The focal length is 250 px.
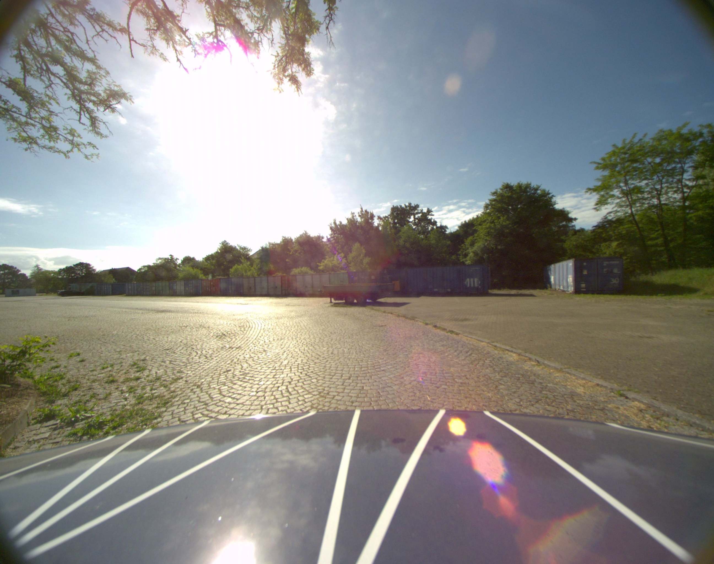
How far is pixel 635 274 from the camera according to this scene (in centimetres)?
2165

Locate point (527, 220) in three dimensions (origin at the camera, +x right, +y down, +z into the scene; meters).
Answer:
(21.35, -8.15, 31.61)

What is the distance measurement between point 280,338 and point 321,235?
72510 millimetres

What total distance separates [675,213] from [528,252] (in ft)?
38.0

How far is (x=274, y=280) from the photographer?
3210 cm

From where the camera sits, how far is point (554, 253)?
31329 mm

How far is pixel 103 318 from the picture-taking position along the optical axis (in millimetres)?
14051

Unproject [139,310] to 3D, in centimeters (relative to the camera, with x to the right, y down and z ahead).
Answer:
(-1680, 196, 1926)

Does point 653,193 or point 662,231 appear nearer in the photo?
point 662,231

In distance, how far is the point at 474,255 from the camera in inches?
1339

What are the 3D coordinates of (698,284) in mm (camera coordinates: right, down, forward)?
(19558, -22, 14437)

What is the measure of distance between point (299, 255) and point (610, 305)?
4598cm

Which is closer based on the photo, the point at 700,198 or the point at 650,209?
the point at 700,198

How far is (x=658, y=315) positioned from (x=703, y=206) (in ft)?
81.9

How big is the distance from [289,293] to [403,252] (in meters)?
25.8

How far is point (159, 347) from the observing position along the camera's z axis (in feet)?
22.6

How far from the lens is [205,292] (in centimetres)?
3855

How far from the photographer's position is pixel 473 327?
27.4 ft

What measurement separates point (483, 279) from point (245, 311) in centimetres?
1839

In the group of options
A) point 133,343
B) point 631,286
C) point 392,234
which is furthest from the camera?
point 392,234

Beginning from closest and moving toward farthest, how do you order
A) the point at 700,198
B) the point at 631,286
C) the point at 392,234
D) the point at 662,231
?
the point at 631,286 → the point at 700,198 → the point at 662,231 → the point at 392,234

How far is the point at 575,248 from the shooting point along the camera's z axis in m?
38.8
